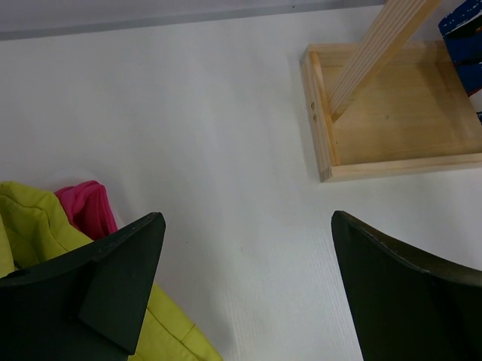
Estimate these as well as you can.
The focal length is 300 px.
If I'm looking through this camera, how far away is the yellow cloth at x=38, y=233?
About 29.9cm.
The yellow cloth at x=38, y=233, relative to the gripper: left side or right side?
Left.
